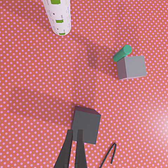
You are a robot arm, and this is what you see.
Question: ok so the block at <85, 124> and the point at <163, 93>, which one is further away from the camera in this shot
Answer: the point at <163, 93>

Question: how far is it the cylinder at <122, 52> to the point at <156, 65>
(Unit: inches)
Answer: 5.7 inches

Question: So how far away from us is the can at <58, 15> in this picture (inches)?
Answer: 8.8 inches

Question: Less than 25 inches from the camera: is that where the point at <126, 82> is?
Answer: yes

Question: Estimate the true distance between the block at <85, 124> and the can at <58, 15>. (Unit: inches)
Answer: 8.8 inches

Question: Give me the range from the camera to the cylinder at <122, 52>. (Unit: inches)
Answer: 10.0 inches

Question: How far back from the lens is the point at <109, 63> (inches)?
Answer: 12.3 inches

